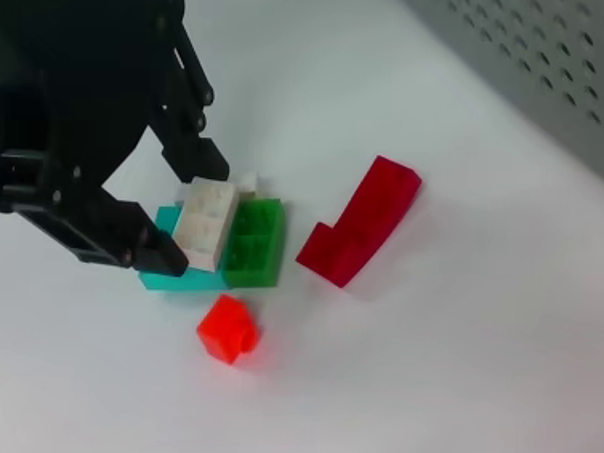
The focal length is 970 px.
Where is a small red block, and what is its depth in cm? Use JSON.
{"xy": [226, 330], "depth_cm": 30.8}
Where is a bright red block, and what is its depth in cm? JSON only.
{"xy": [340, 250], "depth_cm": 31.8}
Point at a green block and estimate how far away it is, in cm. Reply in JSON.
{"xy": [252, 261], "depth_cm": 33.1}
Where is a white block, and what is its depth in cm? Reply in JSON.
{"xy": [209, 210], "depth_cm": 34.0}
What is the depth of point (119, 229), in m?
0.295
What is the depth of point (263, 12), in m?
0.437
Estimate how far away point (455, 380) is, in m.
0.285
